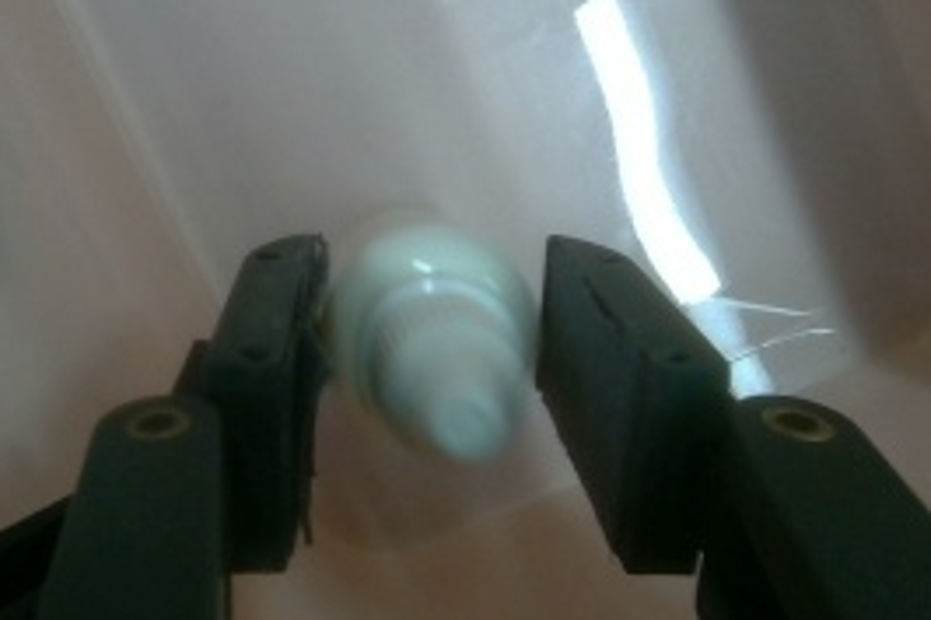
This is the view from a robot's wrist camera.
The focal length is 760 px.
<question>Is the small white bottle's width bigger than 4.1 cm? Answer yes or no.</question>
<answer>no</answer>
<question>How far does the small white bottle lie from the point of view of this shot, in centimetres? Number only.</question>
<answer>8.5</answer>
